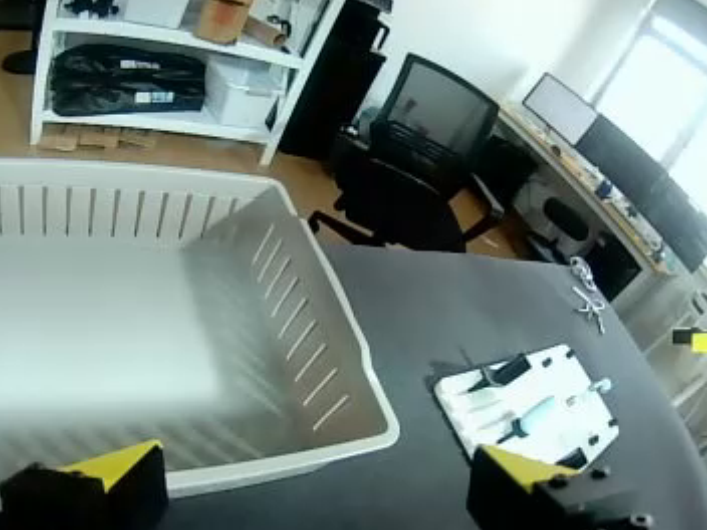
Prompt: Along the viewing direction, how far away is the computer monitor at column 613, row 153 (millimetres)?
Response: 2096mm.

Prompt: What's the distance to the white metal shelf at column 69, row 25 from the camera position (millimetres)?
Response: 1139mm.

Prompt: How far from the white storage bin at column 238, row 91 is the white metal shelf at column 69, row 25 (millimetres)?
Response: 822mm.

